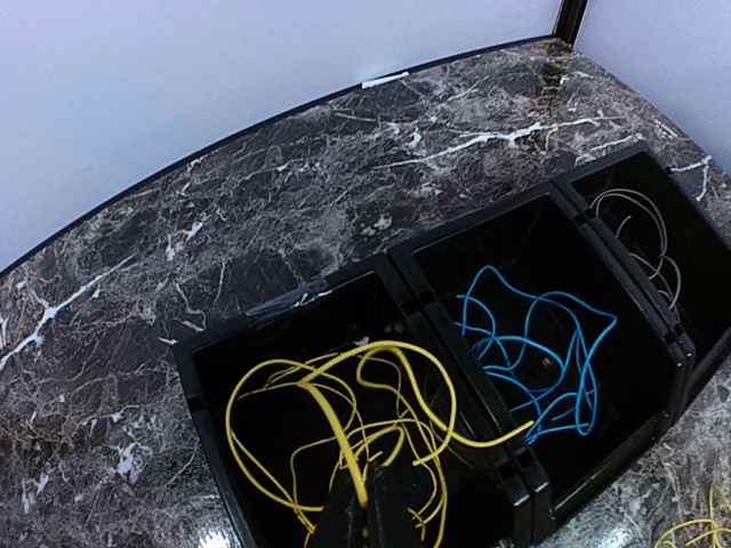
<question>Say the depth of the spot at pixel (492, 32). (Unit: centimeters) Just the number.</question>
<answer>46.6</answer>
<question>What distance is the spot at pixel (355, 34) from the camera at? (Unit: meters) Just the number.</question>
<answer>0.379</answer>
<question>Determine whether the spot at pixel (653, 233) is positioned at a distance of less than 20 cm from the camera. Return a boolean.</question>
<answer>false</answer>
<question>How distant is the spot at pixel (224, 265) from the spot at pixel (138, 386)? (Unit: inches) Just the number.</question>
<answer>4.5</answer>
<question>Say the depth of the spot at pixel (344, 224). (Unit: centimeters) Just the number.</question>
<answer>30.8</answer>
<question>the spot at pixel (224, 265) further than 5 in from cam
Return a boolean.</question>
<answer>true</answer>
